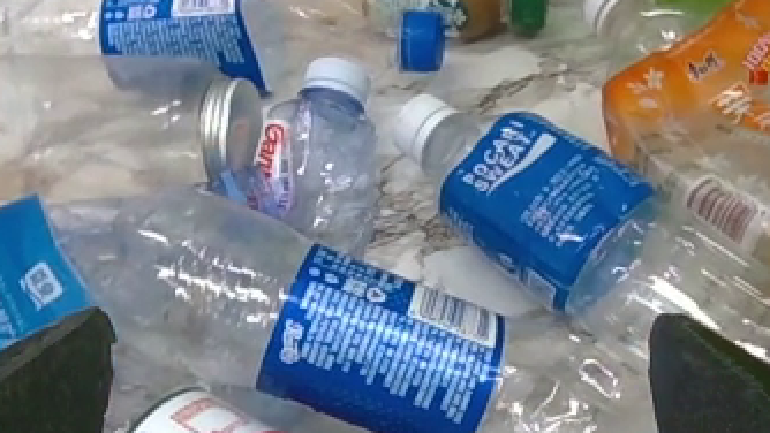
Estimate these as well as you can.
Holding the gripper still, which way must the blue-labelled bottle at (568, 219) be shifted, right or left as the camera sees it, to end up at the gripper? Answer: left
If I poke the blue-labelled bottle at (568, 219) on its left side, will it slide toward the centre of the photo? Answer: no
